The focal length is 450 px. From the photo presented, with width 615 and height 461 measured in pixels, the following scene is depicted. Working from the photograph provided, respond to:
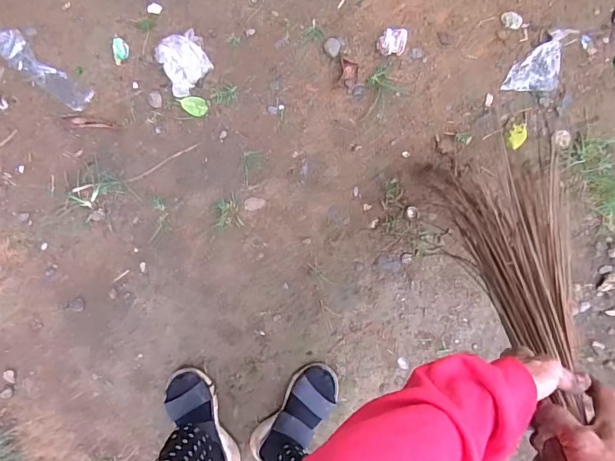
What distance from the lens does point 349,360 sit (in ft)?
3.057

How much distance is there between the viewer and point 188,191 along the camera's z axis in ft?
3.040

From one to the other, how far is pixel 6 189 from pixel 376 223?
2.522 feet

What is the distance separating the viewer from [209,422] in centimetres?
88.9

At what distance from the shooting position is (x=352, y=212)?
92.4 cm

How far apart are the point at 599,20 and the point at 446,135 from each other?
0.382 meters

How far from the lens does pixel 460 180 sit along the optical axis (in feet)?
3.041

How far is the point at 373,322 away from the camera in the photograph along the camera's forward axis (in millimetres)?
938

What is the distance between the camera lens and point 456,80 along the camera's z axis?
0.916m

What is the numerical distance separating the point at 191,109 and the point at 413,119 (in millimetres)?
458

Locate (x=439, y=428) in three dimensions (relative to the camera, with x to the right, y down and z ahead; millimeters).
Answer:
(86, 128, 290)

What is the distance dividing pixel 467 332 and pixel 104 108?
890 millimetres

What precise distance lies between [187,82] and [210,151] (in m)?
0.144

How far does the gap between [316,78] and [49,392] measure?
856 mm

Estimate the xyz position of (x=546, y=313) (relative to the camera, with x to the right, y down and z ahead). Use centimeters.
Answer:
(49.0, 17.0, 91.7)

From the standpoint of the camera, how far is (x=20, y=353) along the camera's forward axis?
935 mm

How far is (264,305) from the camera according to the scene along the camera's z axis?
3.048 feet

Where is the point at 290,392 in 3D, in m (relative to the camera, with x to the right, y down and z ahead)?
(-0.034, 0.330, 0.912)
